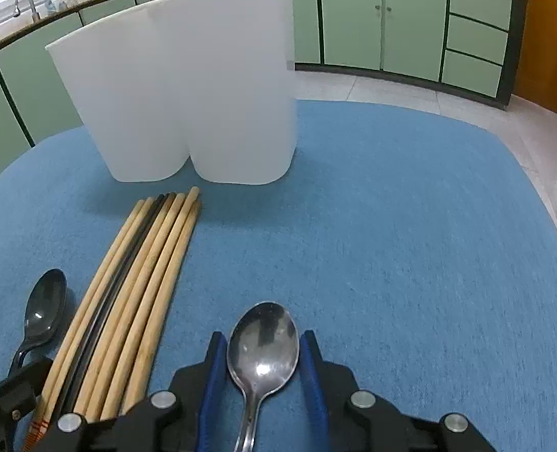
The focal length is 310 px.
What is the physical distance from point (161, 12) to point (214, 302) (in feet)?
0.482

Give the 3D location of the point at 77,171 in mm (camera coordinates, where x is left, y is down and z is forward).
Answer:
(193, -59, 257)

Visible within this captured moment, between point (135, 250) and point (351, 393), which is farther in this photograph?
point (135, 250)

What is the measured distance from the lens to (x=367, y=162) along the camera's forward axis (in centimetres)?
22.0

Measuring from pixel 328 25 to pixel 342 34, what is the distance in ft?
0.318

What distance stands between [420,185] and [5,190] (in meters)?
0.424

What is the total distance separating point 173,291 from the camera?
154mm

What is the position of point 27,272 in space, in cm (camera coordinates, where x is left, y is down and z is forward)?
(18.3, 2.8, 17.3)

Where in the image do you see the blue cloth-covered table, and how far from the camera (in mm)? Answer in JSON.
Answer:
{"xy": [415, 264], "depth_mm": 156}

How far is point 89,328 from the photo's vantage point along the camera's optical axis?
132 mm

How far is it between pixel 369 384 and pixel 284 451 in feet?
0.146

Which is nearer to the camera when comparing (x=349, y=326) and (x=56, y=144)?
(x=349, y=326)

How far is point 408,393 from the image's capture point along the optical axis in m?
0.110

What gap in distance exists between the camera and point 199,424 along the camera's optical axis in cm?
6.6

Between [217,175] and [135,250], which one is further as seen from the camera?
[217,175]

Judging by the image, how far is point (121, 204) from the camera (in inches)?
8.28

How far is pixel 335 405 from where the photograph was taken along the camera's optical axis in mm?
74

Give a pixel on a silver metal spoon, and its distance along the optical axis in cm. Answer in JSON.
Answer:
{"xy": [257, 381], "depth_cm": 11.3}

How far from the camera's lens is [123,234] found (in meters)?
0.180
